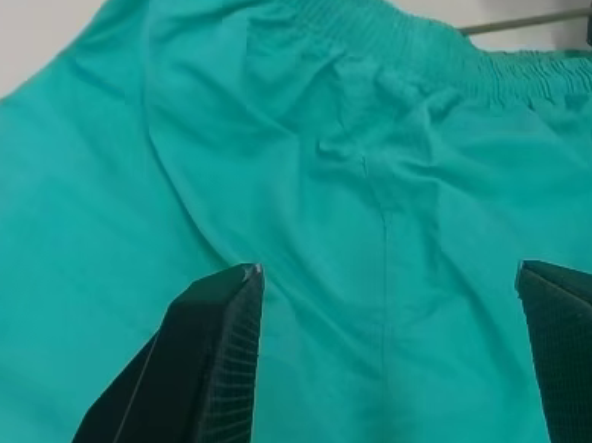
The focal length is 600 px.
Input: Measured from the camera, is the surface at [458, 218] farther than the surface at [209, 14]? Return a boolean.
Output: False
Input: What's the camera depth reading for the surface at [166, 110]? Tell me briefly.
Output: Seen from the camera, the surface at [166, 110] lies at a depth of 25.6 cm.
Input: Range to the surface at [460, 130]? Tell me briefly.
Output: Looking through the camera, the surface at [460, 130] is about 24.6 cm away.
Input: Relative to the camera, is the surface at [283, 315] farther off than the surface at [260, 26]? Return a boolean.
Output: False
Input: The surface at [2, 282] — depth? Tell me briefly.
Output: From the viewpoint of this photo, the surface at [2, 282] is 21.6 cm away.
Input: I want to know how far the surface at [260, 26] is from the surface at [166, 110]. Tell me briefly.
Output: The distance of the surface at [260, 26] from the surface at [166, 110] is about 6.3 cm.
